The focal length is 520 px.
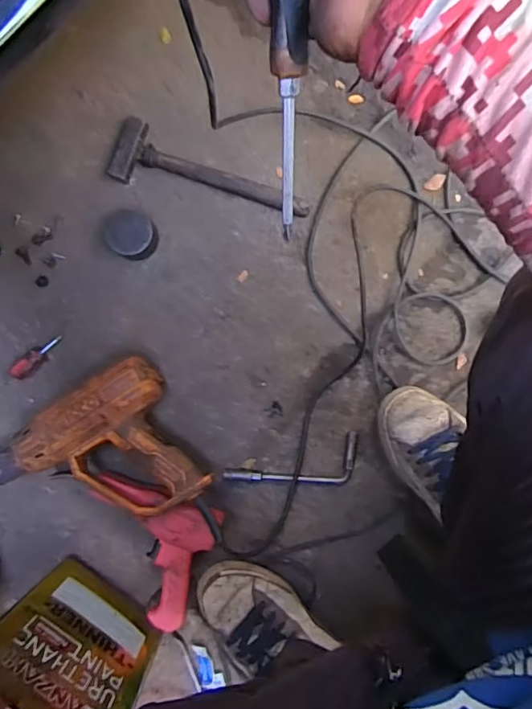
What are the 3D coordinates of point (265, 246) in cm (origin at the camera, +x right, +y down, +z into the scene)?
(-0.1, -14.0, 67.2)

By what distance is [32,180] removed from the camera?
2.287 feet

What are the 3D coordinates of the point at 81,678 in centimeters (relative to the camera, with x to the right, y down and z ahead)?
(-18.4, 32.2, 51.5)

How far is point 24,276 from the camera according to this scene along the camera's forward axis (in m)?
0.684

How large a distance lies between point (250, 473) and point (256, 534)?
7.8 cm

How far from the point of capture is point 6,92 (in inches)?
26.52

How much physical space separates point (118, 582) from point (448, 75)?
2.258 ft

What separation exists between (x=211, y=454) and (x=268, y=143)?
41.3 centimetres

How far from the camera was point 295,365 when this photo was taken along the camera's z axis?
0.674m

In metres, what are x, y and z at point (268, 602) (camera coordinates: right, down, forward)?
(0.002, 0.297, 0.620)

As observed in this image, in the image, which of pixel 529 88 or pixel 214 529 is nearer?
pixel 529 88

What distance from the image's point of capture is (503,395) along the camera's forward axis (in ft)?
1.038

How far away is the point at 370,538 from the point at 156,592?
0.948ft

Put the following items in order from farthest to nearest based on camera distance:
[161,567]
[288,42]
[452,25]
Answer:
[161,567] > [288,42] > [452,25]

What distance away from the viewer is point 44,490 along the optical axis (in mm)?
681

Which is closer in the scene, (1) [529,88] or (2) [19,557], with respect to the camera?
(1) [529,88]

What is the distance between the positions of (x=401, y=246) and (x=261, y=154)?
0.220 metres

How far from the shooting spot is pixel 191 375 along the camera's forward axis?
676 millimetres

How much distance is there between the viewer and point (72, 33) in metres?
0.670

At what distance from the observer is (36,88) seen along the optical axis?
67.9cm

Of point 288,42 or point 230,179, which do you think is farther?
point 230,179

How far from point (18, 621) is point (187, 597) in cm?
21.3

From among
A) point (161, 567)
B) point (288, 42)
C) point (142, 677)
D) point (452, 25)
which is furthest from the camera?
point (161, 567)
